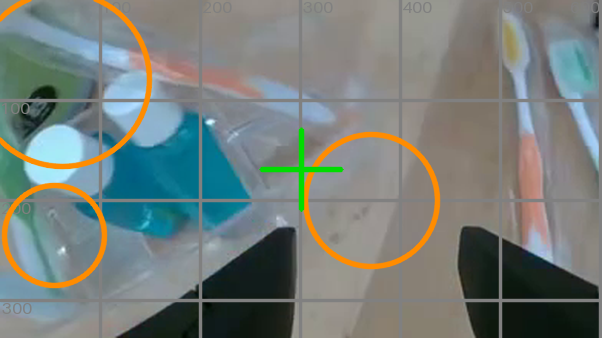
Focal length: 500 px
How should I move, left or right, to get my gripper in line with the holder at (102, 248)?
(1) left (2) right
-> (1)
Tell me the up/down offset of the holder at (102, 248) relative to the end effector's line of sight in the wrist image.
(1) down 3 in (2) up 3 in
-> (1)
